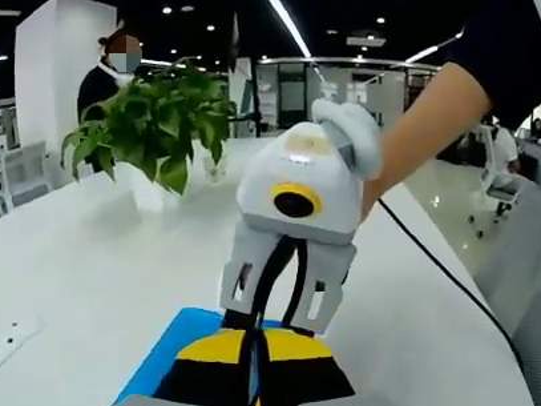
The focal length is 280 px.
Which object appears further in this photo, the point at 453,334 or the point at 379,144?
the point at 453,334

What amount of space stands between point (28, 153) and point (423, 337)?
2.77m

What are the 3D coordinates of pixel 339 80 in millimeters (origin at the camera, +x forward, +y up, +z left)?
(5291, 2509, -1453)

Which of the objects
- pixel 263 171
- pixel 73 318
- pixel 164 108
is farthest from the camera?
pixel 164 108

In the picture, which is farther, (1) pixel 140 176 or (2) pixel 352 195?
(1) pixel 140 176

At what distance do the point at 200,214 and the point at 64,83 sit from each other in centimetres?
295.9

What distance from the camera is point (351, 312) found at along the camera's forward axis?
0.30 metres

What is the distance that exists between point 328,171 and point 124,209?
24.79 inches

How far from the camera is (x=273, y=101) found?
5548 millimetres

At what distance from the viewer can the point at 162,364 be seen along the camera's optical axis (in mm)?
192

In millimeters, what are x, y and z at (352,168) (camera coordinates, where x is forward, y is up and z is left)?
(159, 20, -48)

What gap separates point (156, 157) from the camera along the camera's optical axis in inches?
19.92

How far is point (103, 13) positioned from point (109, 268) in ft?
12.26

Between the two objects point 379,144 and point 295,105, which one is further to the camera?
point 295,105

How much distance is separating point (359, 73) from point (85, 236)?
588.3 cm

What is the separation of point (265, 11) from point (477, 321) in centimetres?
481.5

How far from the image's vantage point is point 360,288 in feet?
1.14

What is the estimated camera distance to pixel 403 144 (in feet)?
0.79

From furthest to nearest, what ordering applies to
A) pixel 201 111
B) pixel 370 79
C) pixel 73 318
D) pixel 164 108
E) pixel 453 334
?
pixel 370 79 > pixel 201 111 > pixel 164 108 > pixel 73 318 > pixel 453 334

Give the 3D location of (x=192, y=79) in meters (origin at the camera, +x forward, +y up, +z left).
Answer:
(0.556, 0.271, 0.168)

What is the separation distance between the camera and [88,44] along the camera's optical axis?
241.9 cm

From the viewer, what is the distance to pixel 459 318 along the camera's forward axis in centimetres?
26.4

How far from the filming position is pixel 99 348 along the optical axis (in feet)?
0.78
